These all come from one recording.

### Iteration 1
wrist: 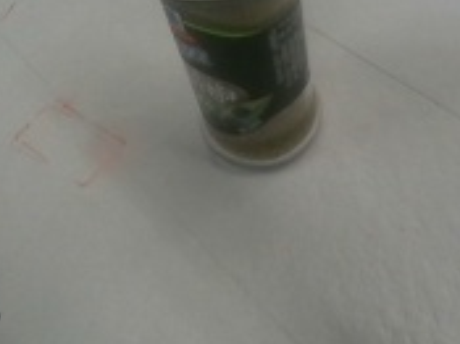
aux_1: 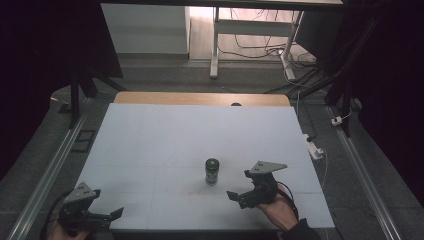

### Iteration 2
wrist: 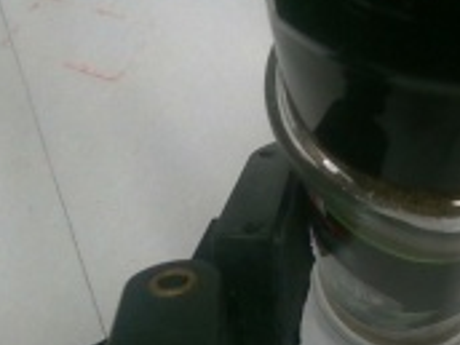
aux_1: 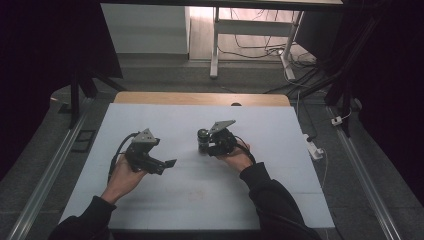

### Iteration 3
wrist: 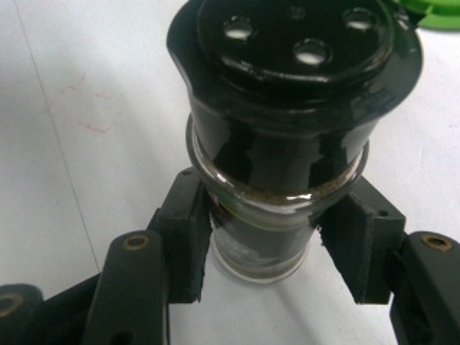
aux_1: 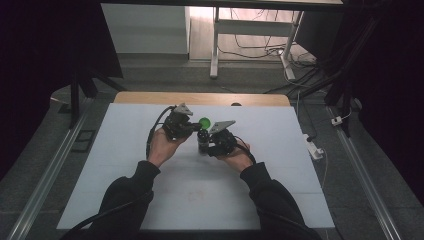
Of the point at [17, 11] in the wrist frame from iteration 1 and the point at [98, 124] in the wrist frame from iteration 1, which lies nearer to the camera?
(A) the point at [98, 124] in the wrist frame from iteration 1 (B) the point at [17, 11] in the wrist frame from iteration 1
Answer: (A) the point at [98, 124] in the wrist frame from iteration 1
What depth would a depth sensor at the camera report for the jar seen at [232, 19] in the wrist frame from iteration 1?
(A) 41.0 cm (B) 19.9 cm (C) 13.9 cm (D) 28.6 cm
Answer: (C) 13.9 cm
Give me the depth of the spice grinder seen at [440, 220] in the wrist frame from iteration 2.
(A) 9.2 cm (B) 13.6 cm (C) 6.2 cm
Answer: (C) 6.2 cm
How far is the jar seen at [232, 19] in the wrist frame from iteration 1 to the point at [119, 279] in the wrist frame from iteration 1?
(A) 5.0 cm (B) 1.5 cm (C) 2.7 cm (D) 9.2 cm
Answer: (D) 9.2 cm
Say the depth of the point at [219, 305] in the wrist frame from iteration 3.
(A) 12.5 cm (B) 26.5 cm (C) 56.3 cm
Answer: (A) 12.5 cm
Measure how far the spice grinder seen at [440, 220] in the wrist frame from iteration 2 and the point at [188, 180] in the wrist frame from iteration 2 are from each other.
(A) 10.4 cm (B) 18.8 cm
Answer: (A) 10.4 cm
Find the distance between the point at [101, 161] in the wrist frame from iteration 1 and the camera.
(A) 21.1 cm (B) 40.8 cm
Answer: (A) 21.1 cm
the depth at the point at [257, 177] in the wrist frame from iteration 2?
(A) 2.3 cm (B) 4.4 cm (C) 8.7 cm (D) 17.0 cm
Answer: (C) 8.7 cm
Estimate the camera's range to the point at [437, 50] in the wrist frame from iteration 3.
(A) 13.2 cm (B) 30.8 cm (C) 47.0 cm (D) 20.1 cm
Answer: (D) 20.1 cm
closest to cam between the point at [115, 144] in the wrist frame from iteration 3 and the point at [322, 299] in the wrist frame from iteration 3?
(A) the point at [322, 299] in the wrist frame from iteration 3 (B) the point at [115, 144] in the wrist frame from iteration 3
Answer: (A) the point at [322, 299] in the wrist frame from iteration 3
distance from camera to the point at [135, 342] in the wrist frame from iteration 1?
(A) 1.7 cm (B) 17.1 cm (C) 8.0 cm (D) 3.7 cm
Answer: (B) 17.1 cm
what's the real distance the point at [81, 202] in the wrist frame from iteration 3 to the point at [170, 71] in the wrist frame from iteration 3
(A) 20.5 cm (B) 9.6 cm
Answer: (B) 9.6 cm
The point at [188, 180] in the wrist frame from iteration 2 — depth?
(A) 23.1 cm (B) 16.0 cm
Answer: (B) 16.0 cm
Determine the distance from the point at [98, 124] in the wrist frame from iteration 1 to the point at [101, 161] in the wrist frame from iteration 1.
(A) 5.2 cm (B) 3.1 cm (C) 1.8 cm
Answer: (C) 1.8 cm
